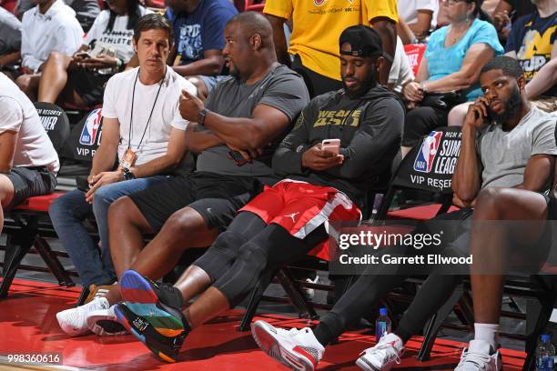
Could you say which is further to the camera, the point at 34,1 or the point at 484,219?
the point at 34,1

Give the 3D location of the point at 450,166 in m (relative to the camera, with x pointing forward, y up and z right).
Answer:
(9.45, 0.10, 0.88)

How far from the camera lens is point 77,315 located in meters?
8.80

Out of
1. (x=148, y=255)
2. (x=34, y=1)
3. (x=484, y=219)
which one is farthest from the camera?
(x=34, y=1)

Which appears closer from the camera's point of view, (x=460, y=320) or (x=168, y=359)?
(x=168, y=359)

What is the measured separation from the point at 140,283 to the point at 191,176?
215 centimetres

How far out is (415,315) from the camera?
7.80 meters

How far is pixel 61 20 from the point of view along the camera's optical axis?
15.2 m

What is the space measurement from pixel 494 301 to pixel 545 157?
2.87ft

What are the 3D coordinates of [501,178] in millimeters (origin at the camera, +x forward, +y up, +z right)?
(8352, 31, 1003)

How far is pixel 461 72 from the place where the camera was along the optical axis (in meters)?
11.9

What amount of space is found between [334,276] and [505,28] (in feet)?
19.3

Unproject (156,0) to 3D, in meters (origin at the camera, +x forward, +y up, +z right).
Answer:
(18.28, 1.83, -1.21)

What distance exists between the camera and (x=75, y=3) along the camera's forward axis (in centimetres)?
1739

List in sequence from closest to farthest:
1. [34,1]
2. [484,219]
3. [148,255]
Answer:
[484,219]
[148,255]
[34,1]

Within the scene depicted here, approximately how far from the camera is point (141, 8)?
14.5 m

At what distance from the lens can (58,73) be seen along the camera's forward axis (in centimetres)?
1429

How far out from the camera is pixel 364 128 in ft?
29.5

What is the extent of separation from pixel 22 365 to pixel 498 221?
6.71ft

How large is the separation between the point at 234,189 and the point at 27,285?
2280mm

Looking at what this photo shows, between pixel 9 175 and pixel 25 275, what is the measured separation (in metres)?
1.56

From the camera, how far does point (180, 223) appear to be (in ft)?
29.2
